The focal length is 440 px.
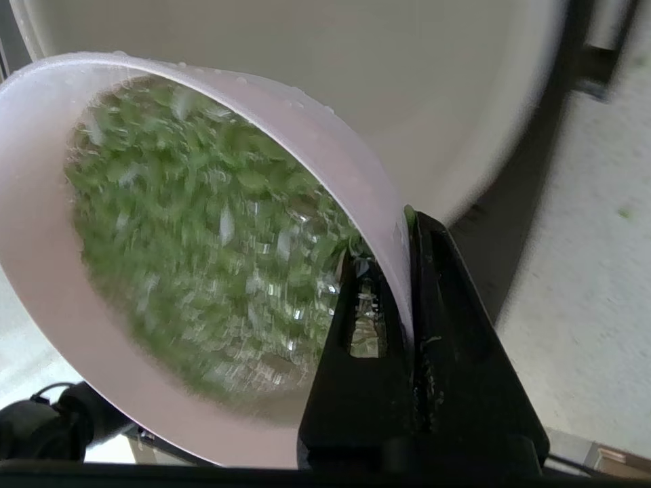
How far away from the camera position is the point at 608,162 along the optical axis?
0.305 meters

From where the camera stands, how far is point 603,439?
15.65 inches

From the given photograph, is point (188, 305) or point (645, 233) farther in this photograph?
point (645, 233)

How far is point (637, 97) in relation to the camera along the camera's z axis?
0.922 ft

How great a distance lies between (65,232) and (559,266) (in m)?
0.347

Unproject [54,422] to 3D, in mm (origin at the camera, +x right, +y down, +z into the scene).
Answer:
(-290, 193, 488)

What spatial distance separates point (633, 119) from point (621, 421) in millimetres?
278

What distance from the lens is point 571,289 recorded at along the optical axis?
0.356m

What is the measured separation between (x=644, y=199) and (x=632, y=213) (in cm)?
1.3

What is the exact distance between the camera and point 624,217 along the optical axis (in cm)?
31.5

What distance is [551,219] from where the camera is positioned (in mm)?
340

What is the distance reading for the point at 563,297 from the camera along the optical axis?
362 millimetres

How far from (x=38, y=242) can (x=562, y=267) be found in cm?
35.7

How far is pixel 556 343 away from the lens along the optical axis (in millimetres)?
384

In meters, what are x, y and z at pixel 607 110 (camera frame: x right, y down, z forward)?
(0.199, -0.094, 0.292)

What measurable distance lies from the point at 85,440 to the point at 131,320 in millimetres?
431

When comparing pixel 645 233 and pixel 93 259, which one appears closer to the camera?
pixel 93 259

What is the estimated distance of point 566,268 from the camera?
35.1 centimetres

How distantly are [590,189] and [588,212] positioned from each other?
19mm

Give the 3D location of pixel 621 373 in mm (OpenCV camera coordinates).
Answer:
(264, 116, 367)
